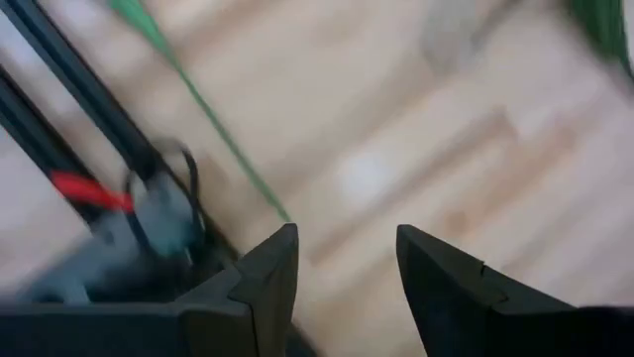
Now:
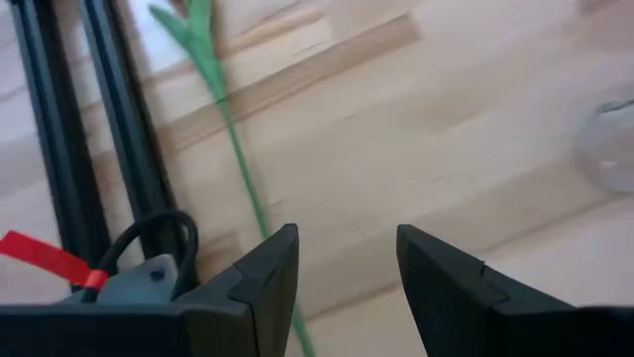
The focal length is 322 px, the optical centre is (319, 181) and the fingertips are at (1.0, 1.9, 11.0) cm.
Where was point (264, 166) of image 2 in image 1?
[214, 94]
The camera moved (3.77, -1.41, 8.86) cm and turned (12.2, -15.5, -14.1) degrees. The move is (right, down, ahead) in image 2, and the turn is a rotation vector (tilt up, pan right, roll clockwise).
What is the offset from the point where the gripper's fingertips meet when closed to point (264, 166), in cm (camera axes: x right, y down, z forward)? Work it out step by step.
Same point in image 1: (214, 94)
Lens distortion: small
Without the rotation = (214, 94) rotated by (-12.2, 15.5, 14.1) degrees = (320, 156)
Parallax in x = 320 - 264 = 56 px
Pixels from centre = 320 - 319 = 1 px
Depth = (focal length * move right - pixels from centre * move ahead) / parallax = (322 * 3.77 - 1 * 8.86) / 56 = (1213.94 - 8.86) / 56 = 1205.08 / 56 = 21.5 cm
Right of the camera = (x - centre x) * depth / focal length = (264 - 319) * 21.5 / 322 = -3.7 cm
Down from the camera = (y - centre y) * depth / focal length = (166 - 181) * 21.5 / 322 = -1.0 cm
Offset = (right, down, depth) - fingertips = (-3.7, -1.0, 21.5) - (1.0, 1.9, 11.0) = (-4.7, -2.9, 10.5) cm
Between the fingers? no
